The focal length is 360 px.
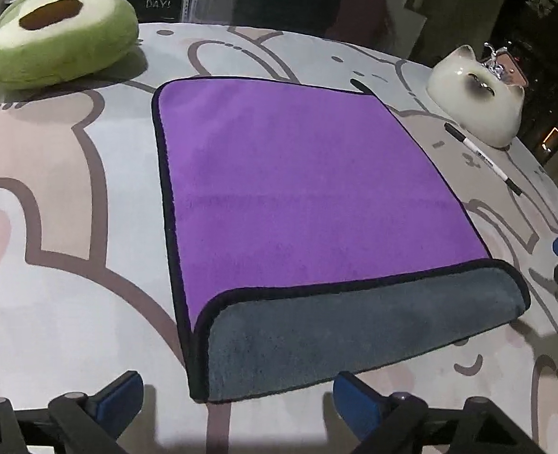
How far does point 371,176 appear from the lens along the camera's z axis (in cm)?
31.5

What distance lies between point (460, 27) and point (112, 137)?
3159 millimetres

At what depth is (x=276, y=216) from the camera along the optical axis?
0.814ft

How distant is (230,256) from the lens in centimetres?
21.5

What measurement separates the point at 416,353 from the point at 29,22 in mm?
436

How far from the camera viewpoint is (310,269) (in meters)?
0.226

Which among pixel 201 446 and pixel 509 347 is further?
pixel 509 347

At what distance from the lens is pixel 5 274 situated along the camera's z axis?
0.553ft

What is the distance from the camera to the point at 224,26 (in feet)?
1.633

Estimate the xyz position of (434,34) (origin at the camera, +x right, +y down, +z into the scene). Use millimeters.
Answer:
(1352, -1708, 2547)

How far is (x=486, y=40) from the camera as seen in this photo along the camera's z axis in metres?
2.227

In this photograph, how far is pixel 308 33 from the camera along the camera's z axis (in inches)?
45.60

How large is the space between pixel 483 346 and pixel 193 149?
277 mm

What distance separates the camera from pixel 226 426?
156mm

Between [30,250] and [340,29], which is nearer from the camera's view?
[30,250]

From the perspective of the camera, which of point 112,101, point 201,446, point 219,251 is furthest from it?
point 112,101

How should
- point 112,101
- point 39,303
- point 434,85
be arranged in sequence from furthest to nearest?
point 434,85
point 112,101
point 39,303

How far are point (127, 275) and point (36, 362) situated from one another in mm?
74

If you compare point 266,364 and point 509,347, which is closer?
point 266,364

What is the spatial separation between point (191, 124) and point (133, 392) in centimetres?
23.3

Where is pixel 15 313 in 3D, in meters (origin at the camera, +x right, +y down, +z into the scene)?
(-0.148, 0.043, 0.157)

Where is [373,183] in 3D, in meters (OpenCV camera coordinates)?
(0.084, -0.040, 0.310)

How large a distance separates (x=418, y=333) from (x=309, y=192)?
131 millimetres
